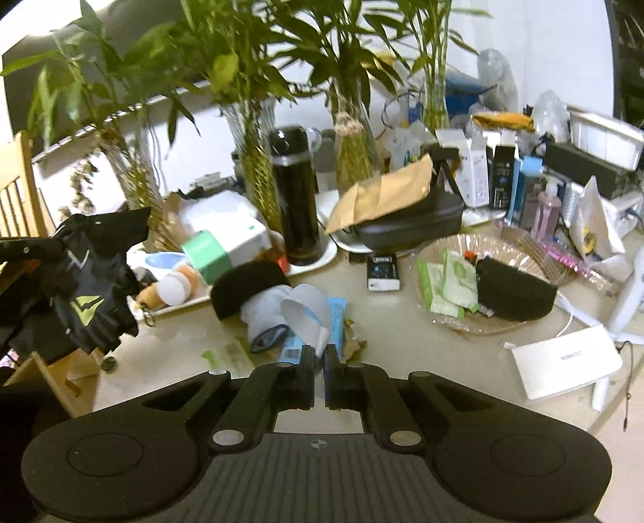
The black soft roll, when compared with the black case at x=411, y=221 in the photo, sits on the left.
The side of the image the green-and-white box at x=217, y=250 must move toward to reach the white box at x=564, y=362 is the right.
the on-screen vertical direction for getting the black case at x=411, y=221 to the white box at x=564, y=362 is down
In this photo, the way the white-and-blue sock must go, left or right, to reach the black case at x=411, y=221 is right.
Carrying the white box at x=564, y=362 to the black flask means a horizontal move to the left in the frame.
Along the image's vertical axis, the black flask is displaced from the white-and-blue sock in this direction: up.
